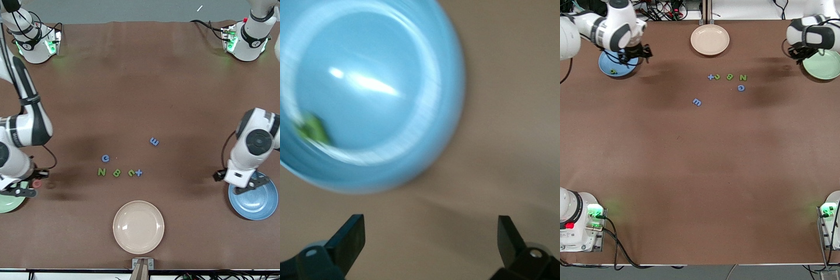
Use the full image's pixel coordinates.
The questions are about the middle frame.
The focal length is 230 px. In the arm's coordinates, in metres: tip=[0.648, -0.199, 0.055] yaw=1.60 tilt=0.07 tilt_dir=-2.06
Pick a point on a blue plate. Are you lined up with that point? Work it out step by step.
Blue plate: pixel (432, 70)
Where the gripper would land: (438, 203)
Error right in the image ≈ -0.002 m
Error up in the image ≈ 0.124 m
Image right, in the arm's axes = (cos(yaw), sin(yaw)) = (cos(1.60), sin(1.60)) = (-0.029, 1.000)
Image up, in the arm's axes = (-sin(yaw), cos(yaw)) = (-1.000, -0.029)
Move = error right * image right + error up * image up = -0.002 * (-0.029, 1.000) + 0.124 * (-1.000, -0.029) = (-0.124, -0.006) m
Target = tip + move = (0.648, -0.199) + (-0.124, -0.006) = (0.524, -0.205) m
Length of the move = sqrt((-0.124)^2 + (-0.006)^2) = 0.124 m
Lined up (within 0.02 m)? 0.124 >= 0.02, so no
